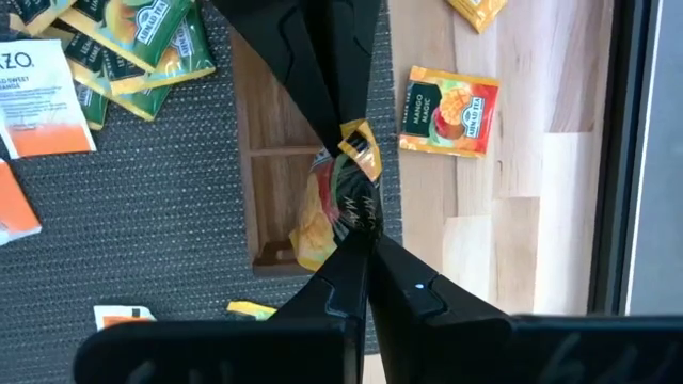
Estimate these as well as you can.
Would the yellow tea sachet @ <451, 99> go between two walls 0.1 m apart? yes
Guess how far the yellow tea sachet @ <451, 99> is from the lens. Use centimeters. 28.2
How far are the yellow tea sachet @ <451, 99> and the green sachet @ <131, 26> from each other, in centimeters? 24.6
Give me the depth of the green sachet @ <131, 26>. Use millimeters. 247
